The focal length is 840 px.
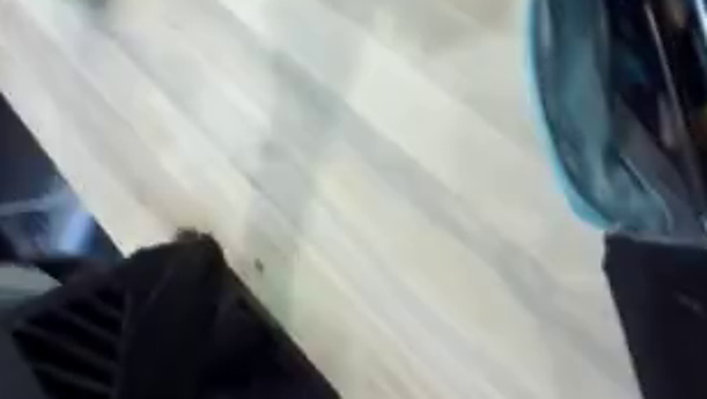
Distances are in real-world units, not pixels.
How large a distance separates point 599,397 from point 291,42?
0.33m

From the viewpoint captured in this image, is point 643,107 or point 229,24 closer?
point 643,107

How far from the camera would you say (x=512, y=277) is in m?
0.46

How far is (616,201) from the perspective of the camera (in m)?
0.35

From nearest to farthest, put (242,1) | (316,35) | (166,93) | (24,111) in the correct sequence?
(316,35)
(242,1)
(166,93)
(24,111)

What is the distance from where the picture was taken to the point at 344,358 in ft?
1.76

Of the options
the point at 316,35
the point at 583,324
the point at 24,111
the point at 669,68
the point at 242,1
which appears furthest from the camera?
the point at 24,111

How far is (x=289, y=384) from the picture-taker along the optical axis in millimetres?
553

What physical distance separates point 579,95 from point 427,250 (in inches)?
6.71

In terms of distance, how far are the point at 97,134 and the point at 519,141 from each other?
1.402 ft

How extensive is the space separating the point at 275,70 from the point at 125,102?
0.18 m

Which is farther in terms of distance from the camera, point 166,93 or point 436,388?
point 166,93

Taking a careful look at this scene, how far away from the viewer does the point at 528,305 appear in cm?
45.1

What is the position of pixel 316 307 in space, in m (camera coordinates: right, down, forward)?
(-0.024, 0.071, 0.557)

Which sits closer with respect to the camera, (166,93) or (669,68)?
(669,68)

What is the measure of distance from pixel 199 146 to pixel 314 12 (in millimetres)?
146

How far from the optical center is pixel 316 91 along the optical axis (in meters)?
0.58

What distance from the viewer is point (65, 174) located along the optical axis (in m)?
0.78

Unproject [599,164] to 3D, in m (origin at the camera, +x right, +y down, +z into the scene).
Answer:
(0.105, -0.015, 0.354)

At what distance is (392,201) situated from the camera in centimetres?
52.3

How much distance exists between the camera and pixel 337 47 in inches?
22.39

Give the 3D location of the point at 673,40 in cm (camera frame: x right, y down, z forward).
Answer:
(14.5, -7.2, 37.2)

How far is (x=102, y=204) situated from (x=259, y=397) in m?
0.26
